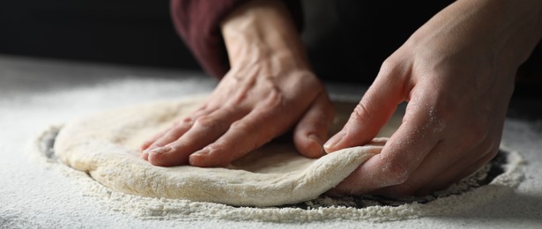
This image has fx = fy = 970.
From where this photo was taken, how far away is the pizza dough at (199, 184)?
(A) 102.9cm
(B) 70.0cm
(B) 70.0cm
